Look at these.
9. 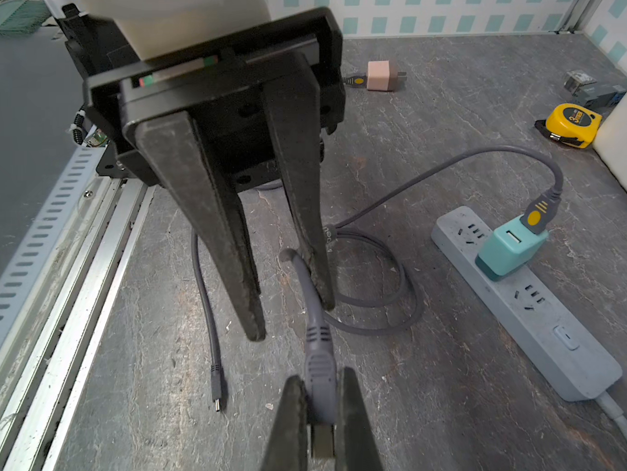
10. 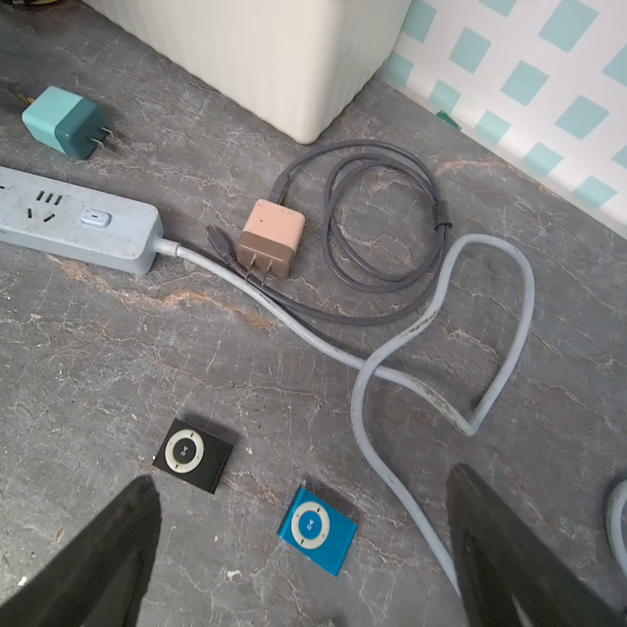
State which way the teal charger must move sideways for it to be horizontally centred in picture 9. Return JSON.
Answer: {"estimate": "left"}
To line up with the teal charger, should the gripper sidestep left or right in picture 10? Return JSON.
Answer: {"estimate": "left"}
